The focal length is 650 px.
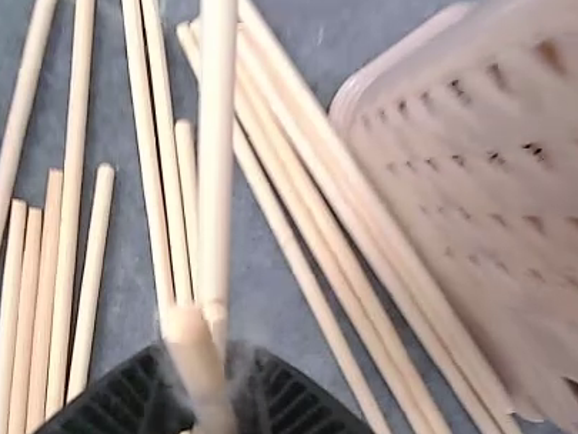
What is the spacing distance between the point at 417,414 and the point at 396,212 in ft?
0.251

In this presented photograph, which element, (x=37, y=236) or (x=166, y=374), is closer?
(x=166, y=374)

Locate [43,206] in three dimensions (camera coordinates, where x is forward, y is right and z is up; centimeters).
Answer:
(21.3, -8.3, 0.4)

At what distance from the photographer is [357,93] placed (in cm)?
22.5

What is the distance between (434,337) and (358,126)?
0.277 feet

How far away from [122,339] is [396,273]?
100 millimetres

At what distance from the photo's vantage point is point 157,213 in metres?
0.219

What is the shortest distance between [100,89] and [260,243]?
0.075 metres

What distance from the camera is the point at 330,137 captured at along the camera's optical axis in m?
0.228

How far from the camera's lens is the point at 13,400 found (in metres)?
0.208

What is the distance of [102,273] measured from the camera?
0.217 meters

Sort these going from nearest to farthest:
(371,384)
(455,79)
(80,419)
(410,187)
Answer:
(80,419), (455,79), (410,187), (371,384)

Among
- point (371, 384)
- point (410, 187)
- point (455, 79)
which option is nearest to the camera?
point (455, 79)

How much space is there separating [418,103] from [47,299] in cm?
13.4

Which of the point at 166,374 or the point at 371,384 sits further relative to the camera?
the point at 371,384

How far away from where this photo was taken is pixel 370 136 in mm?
204

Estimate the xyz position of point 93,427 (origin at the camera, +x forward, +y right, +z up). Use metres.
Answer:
(0.098, -0.030, -0.033)

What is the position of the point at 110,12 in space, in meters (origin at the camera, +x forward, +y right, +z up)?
(0.215, -0.059, 0.068)

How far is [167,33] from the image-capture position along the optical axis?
8.57 inches

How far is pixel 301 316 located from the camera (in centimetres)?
23.1

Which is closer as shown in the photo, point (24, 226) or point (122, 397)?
point (122, 397)

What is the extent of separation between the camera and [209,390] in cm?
11.4

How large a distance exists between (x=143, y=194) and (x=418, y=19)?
0.373 feet
